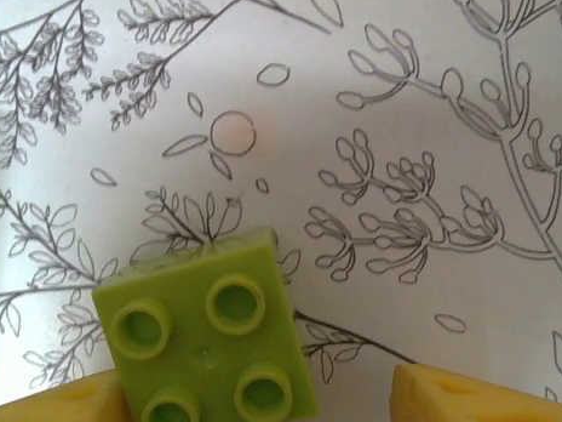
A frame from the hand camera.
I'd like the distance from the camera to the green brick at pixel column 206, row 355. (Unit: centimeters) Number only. 7.9
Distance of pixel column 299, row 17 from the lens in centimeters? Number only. 9.1
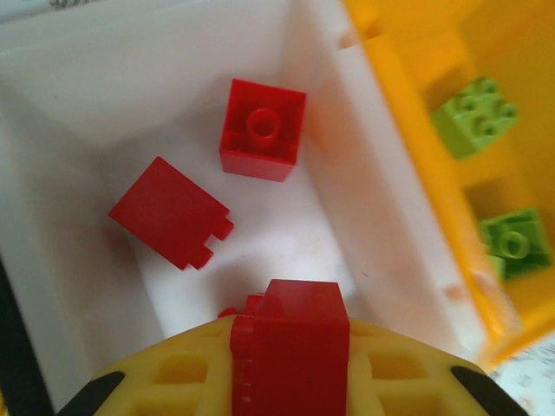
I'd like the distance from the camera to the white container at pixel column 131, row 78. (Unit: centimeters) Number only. 12.5
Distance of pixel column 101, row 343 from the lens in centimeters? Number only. 10.6
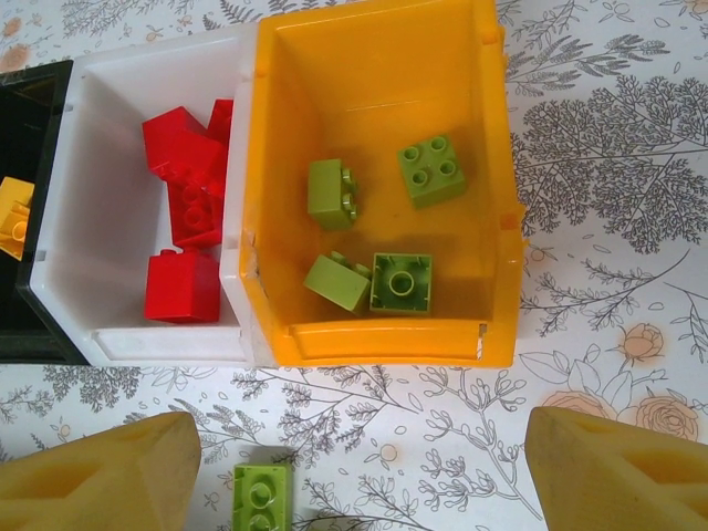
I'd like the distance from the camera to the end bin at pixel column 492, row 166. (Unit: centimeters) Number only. 17.9
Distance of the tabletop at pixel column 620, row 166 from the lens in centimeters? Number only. 24.2
